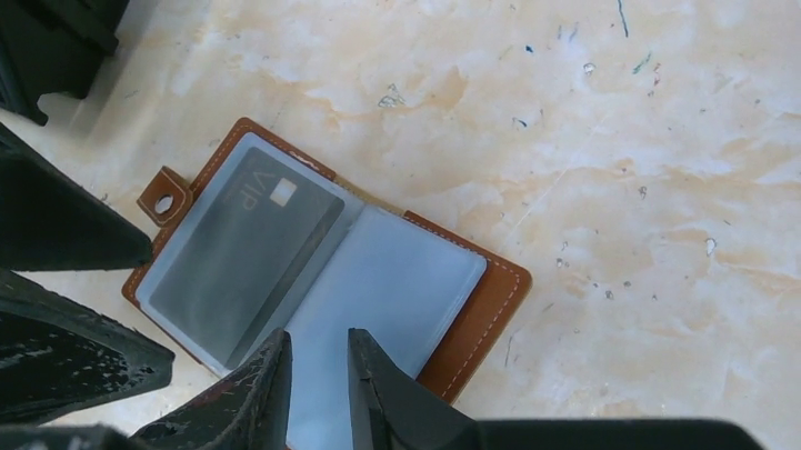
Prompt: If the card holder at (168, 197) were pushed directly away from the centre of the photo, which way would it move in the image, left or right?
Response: left

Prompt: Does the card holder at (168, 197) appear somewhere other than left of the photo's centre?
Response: no

